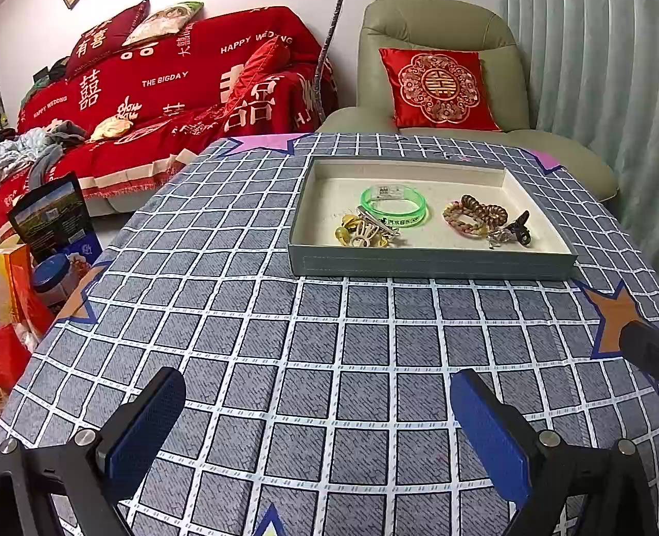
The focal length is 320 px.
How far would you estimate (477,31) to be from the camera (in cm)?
100.7

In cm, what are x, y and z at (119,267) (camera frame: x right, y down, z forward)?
(-24.3, -0.3, 31.1)

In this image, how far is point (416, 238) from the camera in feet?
1.07

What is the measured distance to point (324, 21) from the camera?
135.3cm

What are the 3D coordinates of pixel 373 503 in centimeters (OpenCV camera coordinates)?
(2.7, 13.4, 14.4)

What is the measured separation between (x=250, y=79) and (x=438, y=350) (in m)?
1.18

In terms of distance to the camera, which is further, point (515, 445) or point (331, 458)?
point (331, 458)

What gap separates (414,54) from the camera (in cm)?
100.4

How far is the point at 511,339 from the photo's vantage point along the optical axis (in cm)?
22.5

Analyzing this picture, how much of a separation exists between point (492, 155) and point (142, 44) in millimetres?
1908

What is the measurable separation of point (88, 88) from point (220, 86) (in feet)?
3.41

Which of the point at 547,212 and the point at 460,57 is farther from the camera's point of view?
the point at 460,57

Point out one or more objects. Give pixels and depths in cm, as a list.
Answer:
- table (262, 328): 24.7 cm

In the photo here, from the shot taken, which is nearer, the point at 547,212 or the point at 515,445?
the point at 515,445

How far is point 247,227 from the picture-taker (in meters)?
0.36

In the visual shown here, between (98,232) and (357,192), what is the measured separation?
1542 millimetres

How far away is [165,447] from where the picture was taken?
168 millimetres

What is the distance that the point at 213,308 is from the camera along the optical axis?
0.869 feet
